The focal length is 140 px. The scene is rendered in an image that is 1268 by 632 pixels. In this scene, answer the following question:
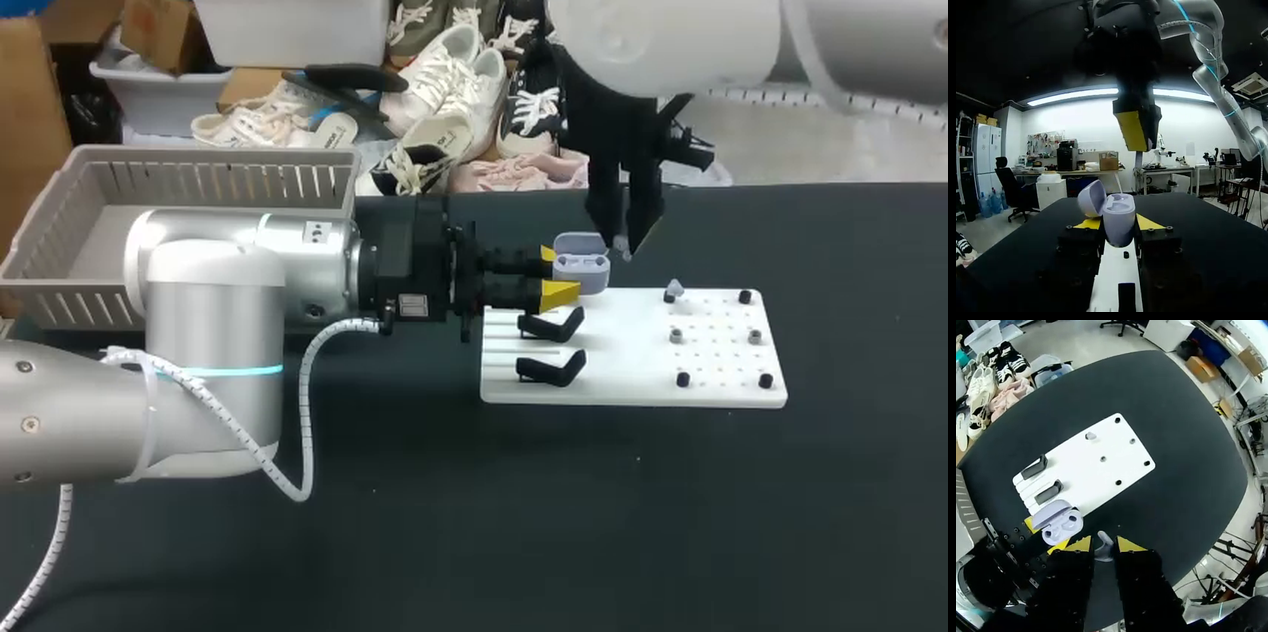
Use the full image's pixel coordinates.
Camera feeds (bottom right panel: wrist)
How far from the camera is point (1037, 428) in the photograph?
11.88 inches

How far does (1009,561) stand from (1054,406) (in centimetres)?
34.1

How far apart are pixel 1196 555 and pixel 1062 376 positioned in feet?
2.19

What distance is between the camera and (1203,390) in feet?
4.57

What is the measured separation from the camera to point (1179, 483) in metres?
0.35

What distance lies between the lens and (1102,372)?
343 mm

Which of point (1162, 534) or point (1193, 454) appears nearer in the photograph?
point (1162, 534)

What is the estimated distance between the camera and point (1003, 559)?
0.403 feet

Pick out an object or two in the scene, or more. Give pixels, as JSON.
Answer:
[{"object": "small white earbud", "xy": [1103, 548]}]

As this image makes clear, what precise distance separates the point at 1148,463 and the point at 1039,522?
26.0cm

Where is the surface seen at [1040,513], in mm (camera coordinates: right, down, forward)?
(-70, 37, 127)

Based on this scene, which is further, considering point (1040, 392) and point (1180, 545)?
point (1180, 545)

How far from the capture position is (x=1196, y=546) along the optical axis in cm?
34.5

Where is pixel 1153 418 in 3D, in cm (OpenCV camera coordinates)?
(11.3, -15.4, 35.2)

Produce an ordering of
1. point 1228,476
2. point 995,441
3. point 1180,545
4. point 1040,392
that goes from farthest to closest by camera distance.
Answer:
point 1228,476, point 1180,545, point 1040,392, point 995,441

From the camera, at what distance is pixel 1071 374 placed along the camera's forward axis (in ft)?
1.08

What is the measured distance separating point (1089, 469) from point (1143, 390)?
27.9 cm

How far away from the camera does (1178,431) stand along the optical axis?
1.183 feet
